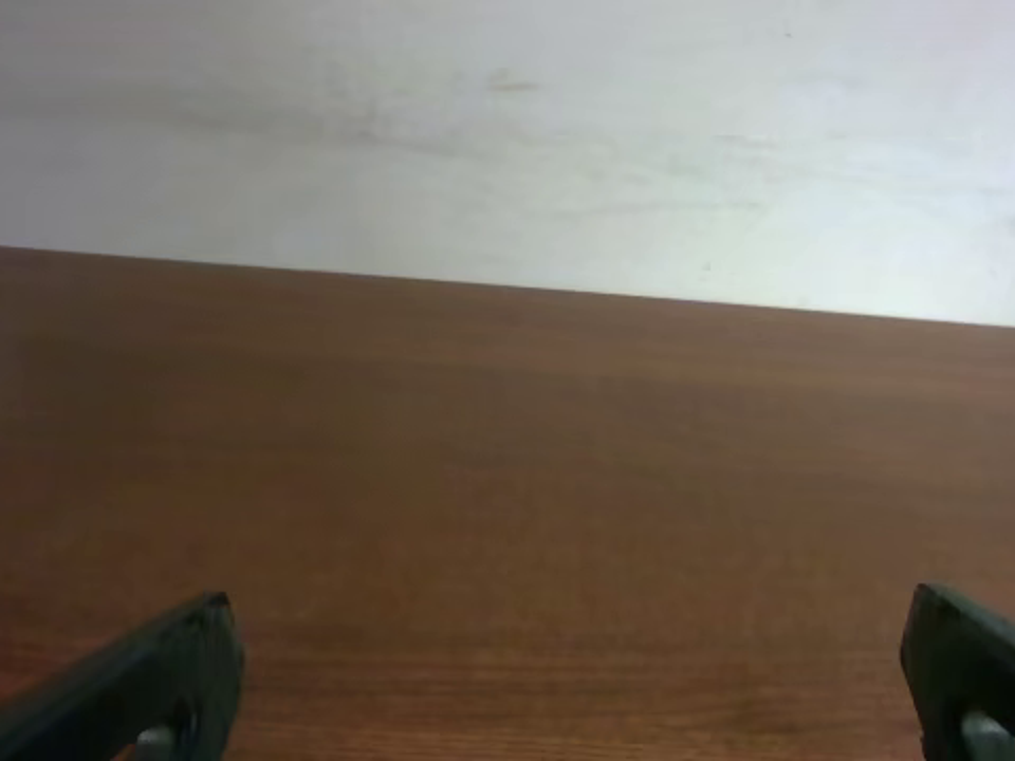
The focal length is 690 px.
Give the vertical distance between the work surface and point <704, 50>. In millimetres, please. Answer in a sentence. Its height is 210 mm.
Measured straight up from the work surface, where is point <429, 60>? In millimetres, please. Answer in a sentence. Its height is 182 mm.
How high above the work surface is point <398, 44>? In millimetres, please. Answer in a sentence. It's 192 mm up.
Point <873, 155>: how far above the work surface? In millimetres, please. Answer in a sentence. Its height is 145 mm.
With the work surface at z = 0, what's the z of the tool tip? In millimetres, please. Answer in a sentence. The drop is 170 mm.
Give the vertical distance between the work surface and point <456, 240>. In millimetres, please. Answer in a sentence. It's 37 mm up.
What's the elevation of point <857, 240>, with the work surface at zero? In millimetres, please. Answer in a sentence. Its height is 71 mm.
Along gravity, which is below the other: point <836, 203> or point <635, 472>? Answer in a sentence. It's point <635, 472>.
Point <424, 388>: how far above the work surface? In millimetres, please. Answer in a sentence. It's 0 mm up.
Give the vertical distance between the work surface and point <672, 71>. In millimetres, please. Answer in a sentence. It's 193 mm up.
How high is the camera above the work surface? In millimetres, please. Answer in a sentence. It's 247 mm up.
